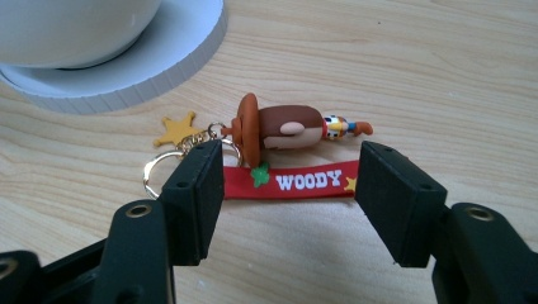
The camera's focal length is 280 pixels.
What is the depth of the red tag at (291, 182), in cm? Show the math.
Physical size ≈ 1.5 cm
Edge pixels: (291, 168), (292, 198)
Size in pixels = √((292 − 291)² + (198 − 168)²) = 30 px
Distance from the camera = focal length × physical size ÷ size in pixels = 280 × 1.5 ÷ 30 = 14.0 cm
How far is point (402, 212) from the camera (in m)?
0.072
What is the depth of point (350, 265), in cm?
12.4
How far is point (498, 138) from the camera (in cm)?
15.2
